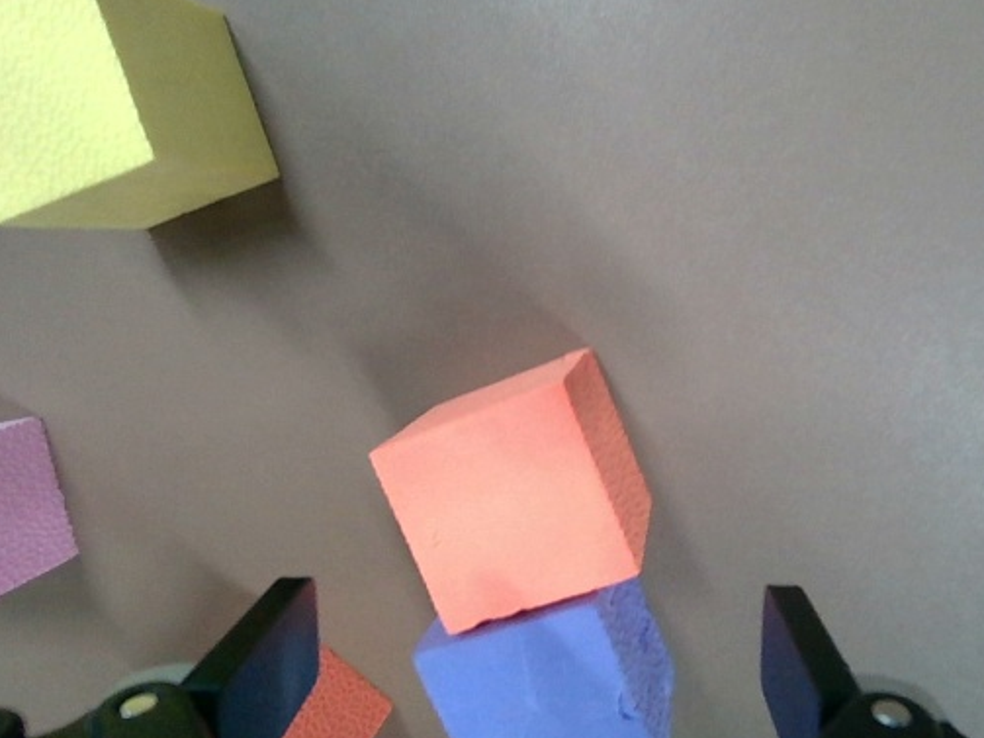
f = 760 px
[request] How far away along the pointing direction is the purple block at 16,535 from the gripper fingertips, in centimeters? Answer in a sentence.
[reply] Only counting the approach direction, the purple block at 16,535 is forward of the fingertip plane by 11.9 centimetres.
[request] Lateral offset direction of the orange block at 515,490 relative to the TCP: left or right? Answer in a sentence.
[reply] Measured against the claw, the orange block at 515,490 lies left.
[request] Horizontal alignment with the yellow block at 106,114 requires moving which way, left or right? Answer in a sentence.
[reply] Relative to my fingers, the yellow block at 106,114 is on my left.
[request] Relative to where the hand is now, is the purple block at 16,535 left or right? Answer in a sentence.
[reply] Measured against the claw, the purple block at 16,535 lies left.
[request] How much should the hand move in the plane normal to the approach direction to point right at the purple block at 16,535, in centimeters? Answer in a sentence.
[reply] The in-plane displacement from the gripper axis to the purple block at 16,535 amounts to 20.7 centimetres left and 2.3 centimetres down.
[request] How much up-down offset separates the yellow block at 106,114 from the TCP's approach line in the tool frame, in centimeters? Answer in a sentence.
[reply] The vertical component of the yellow block at 106,114's offset from the gripper axis, in the wrist image, is 12.0 centimetres up.
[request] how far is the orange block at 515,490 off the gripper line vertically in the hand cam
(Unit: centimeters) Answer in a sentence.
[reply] The vertical component of the orange block at 515,490's offset from the gripper axis, in the wrist image, is 1.5 centimetres up.
